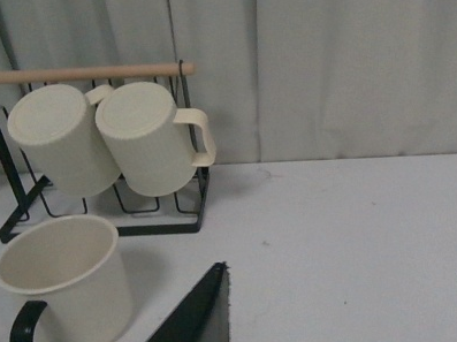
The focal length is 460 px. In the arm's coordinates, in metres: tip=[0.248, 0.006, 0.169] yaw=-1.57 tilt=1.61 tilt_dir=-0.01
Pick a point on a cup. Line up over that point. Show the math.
Cup: at (62, 267)
Where the gripper would land: below the image
Error right in the image ~ -0.222 m
Error up in the image ~ 0.249 m
Image right, in the arm's axes = (cos(yaw), sin(yaw)) = (cos(-1.57), sin(-1.57)) = (0.001, -1.000)
Image up, in the arm's axes = (-sin(yaw), cos(yaw)) = (1.000, 0.001)
Move = error right * image right + error up * image up = -0.222 * (0.001, -1.000) + 0.249 * (1.000, 0.001) = (0.249, 0.222) m
Goal = tip + move = (0.248, 0.006) + (0.249, 0.222) = (0.497, 0.228) m
Length of the move = sqrt(0.249**2 + 0.222**2) = 0.334 m
Lined up before moving (within 0.02 m)? 0.334 >= 0.02, so no
